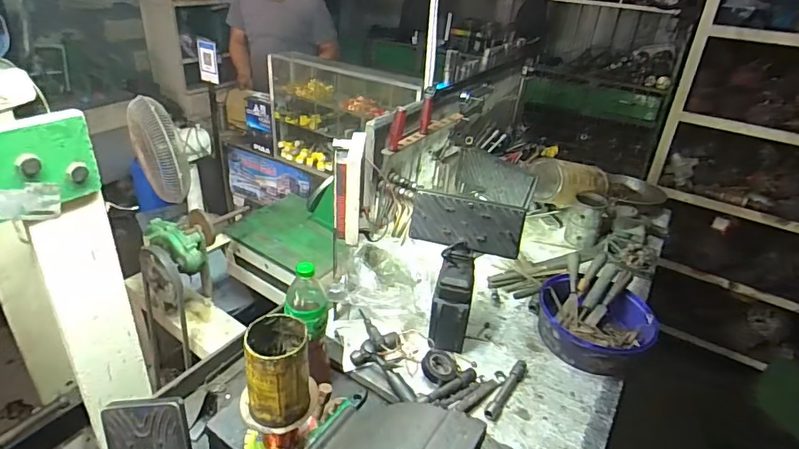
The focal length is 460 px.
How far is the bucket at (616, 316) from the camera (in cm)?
97.5
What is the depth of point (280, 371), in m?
0.538
